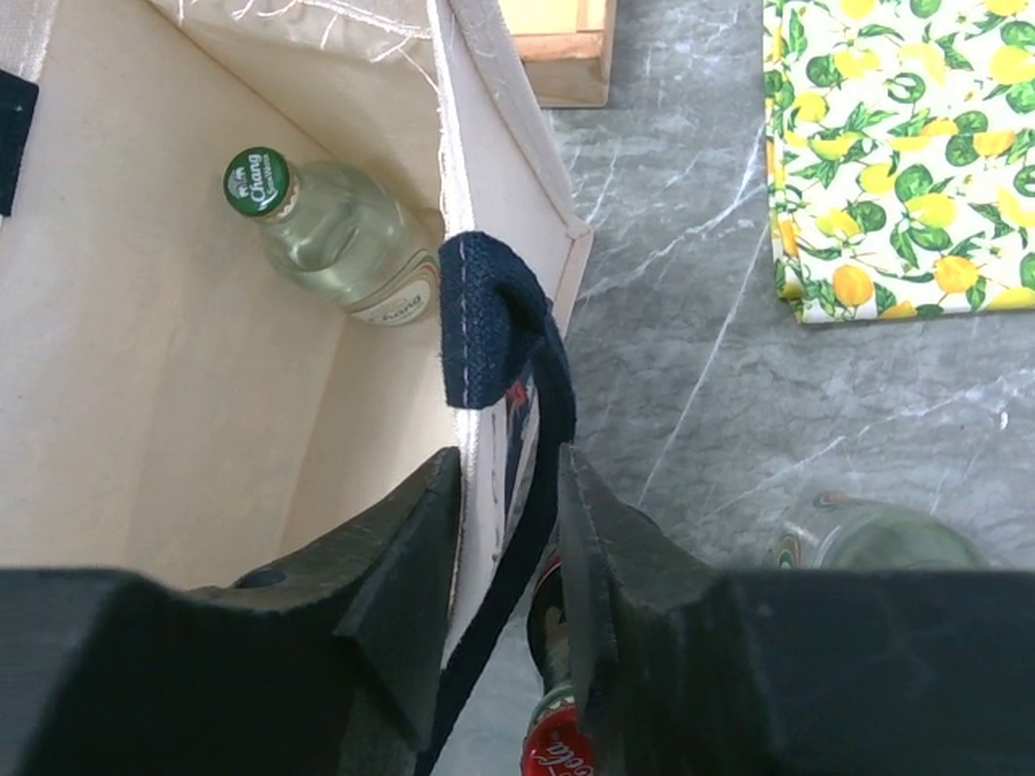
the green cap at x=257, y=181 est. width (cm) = 2.6
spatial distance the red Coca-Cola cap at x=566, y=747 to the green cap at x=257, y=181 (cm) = 21.4
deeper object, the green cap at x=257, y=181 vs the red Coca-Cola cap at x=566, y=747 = green cap
